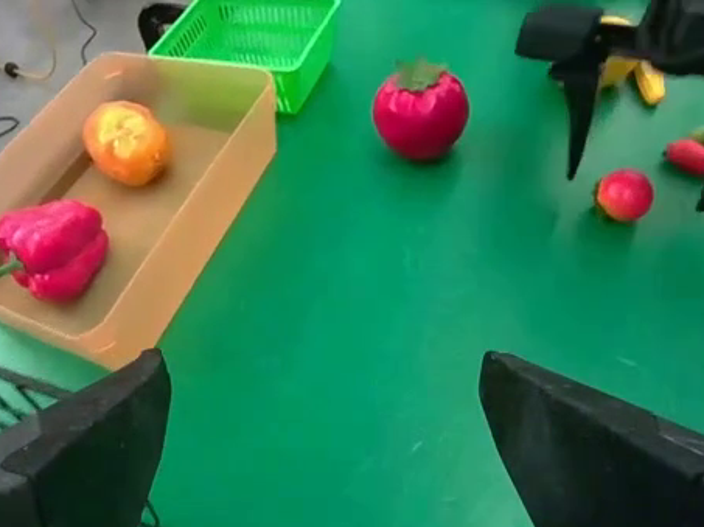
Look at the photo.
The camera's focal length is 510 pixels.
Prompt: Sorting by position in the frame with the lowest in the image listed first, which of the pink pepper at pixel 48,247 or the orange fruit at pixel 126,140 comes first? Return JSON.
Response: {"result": "the pink pepper"}

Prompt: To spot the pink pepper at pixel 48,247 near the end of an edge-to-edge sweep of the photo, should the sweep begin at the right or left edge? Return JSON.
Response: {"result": "right"}

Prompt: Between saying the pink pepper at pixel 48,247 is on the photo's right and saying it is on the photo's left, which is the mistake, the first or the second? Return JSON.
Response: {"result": "the first"}

